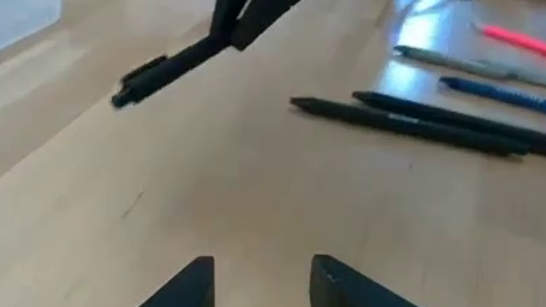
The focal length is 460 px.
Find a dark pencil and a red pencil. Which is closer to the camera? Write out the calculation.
Dark pencil: at (385, 120), depth ≈ 30.8 cm
Red pencil: at (501, 34), depth ≈ 45.2 cm
Comparison: 30.8 < 45.2
Closer to the camera: dark pencil
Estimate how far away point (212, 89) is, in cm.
33.4
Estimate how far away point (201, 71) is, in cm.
35.4
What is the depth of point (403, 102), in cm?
32.4
